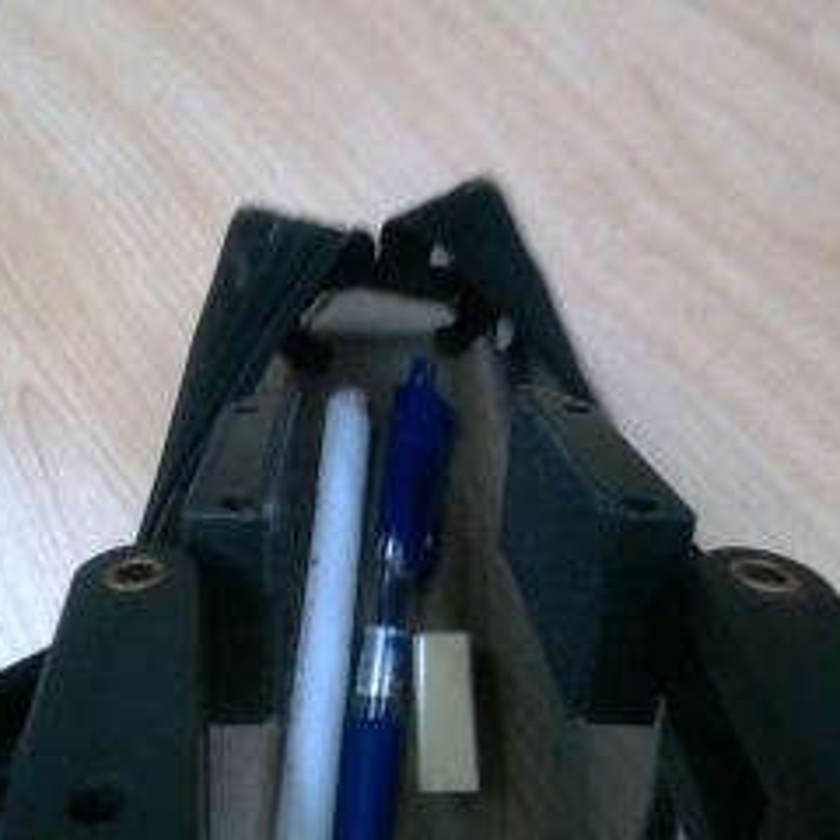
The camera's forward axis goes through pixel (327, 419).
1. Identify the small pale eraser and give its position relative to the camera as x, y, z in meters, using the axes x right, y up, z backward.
(0.026, -0.065, -0.168)
